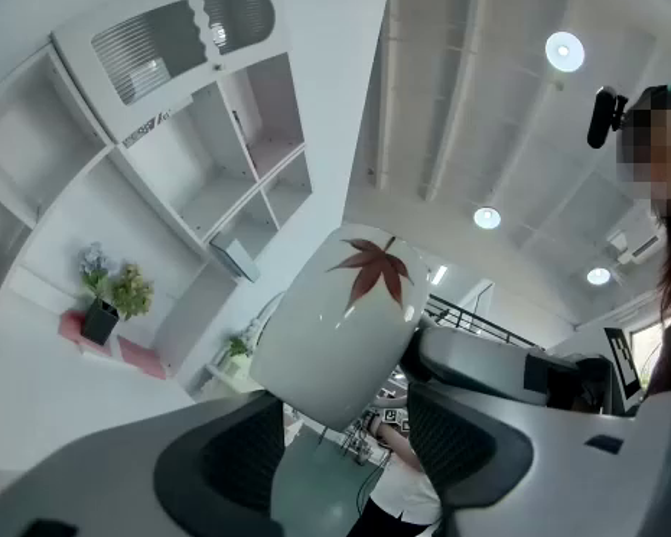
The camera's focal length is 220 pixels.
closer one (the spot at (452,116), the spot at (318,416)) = spot at (318,416)
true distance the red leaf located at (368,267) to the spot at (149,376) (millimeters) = 980
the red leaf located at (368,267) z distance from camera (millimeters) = 91
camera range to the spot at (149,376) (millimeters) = 623
